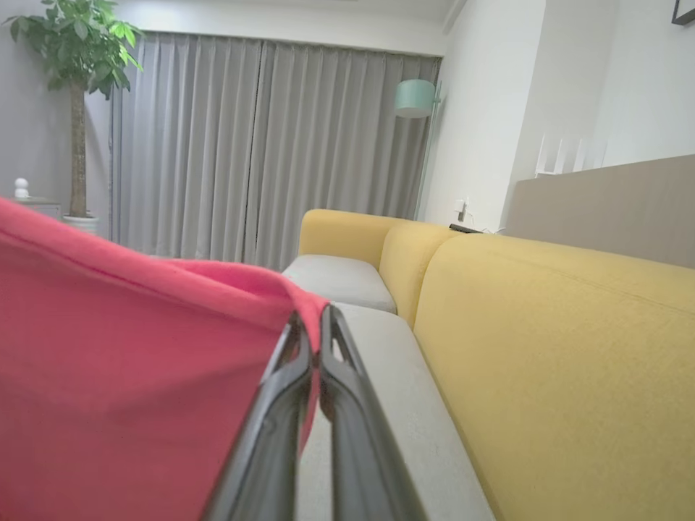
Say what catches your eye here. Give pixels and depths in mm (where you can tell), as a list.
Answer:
- mint floor lamp (414, 98): 2734 mm
- red garment (30, 348)
- potted tree (76, 43): 2348 mm

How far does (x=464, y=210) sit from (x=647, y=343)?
65.56 inches

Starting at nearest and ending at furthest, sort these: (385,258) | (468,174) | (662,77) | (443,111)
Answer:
1. (662,77)
2. (468,174)
3. (385,258)
4. (443,111)

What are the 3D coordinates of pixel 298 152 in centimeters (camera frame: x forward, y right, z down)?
(332.5, -45.2, -98.8)

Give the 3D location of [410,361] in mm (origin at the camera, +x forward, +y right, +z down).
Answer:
(884, 156, 250)

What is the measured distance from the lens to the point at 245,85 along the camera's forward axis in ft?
10.665

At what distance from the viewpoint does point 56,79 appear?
2515 mm

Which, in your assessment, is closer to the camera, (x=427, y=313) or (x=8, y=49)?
(x=427, y=313)

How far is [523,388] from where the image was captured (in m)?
0.547

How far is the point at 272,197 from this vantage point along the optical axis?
3.369 m

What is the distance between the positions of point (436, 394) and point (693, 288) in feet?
1.508

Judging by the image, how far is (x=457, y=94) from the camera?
2.534 meters

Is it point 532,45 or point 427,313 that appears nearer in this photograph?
point 427,313

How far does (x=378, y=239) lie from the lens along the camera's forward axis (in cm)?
251.3

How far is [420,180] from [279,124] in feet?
4.524

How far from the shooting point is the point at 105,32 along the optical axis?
2511 mm

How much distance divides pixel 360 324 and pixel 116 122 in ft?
11.395

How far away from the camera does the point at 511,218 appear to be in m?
1.469
